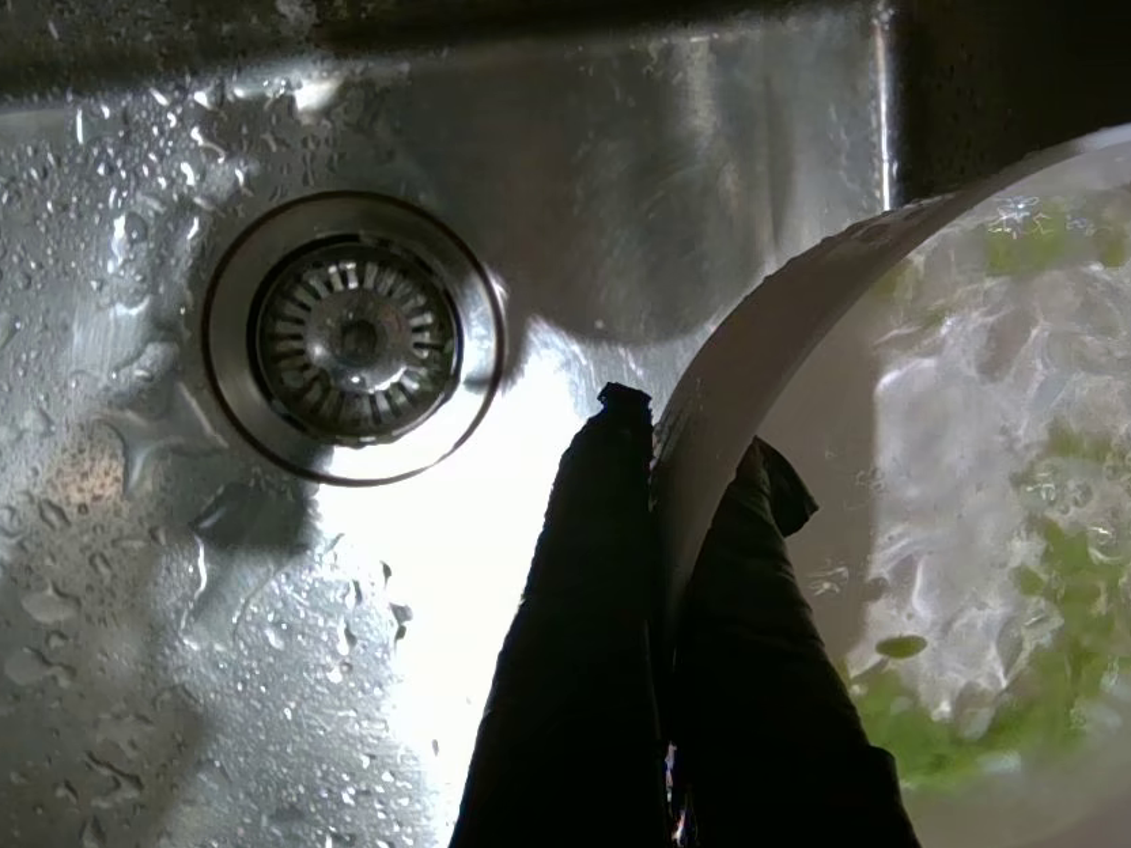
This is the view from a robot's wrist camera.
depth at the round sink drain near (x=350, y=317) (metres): 0.370
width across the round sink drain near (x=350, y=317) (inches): 4.7
